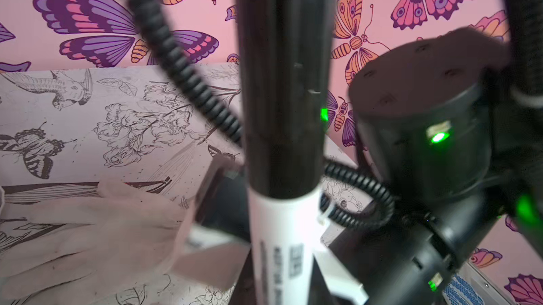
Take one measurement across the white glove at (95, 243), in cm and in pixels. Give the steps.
True size ~ 11.6 cm
Opposite edges: (77, 197), (115, 292)
Apparent size = sqrt((115 - 77)**2 + (292 - 197)**2) = 102 px
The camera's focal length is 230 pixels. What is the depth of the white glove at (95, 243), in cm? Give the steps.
Depth = focal length * true size / apparent size = 230 * 11.6 / 102 = 26.2 cm
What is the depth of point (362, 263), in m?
0.13
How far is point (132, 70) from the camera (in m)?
0.49
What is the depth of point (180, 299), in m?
0.27
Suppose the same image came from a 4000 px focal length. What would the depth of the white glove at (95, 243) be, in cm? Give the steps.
Depth = focal length * true size / apparent size = 4000 * 11.6 / 102 = 454.9 cm
